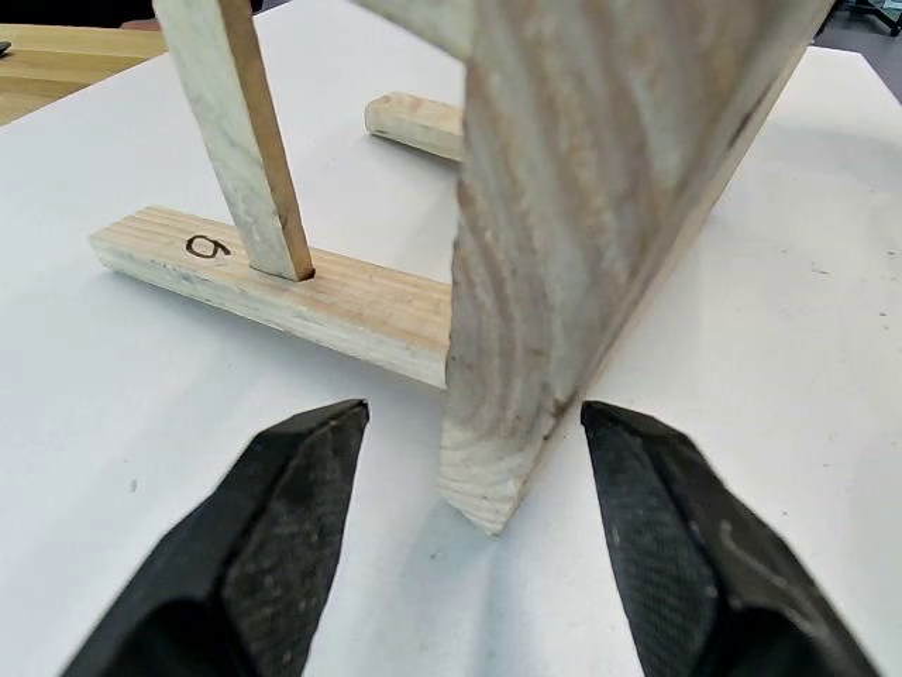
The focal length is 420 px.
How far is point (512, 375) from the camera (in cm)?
8.6
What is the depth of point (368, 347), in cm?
15.2
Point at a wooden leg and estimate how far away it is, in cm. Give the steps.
Pixel: (274, 215)
Edges: (206, 145), (279, 127)
Apparent size = sqrt((279 - 206)**2 + (145 - 127)**2) = 75 px
Real size ~ 2.4 cm
Depth = focal length * real size / apparent size = 420 * 2.4 / 75 = 13.4 cm
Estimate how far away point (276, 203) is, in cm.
13.6
